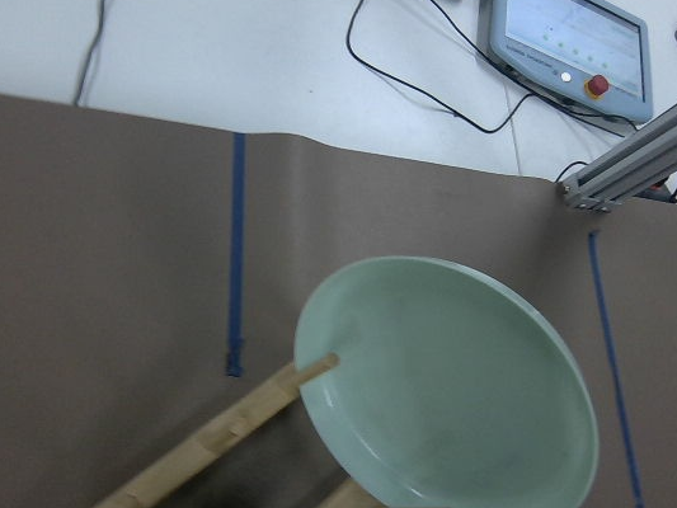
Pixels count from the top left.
What is the depth value of the spot at pixel (x=675, y=465), in cm? About 58.9 centimeters.
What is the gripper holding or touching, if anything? A pale green round dish
The spot at pixel (x=316, y=470) and the spot near (x=321, y=366): which of them is farther from the lens? The spot at pixel (x=316, y=470) lies farther out.
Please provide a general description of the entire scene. A pale green round dish is held at its rim by a wooden gripper finger above a brownish-grey surface marked with two strips of blue tape. Beyond this surface is a white area with dark cables and a control panel that has a screen and a red button. A metal bar extends in from the right side.
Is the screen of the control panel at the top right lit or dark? The screen of the control panel is lit.
How much farther from the viewer is the spot at pixel (x=581, y=149) than the spot at pixel (x=634, y=238), in cm? By about 17.8 centimeters.
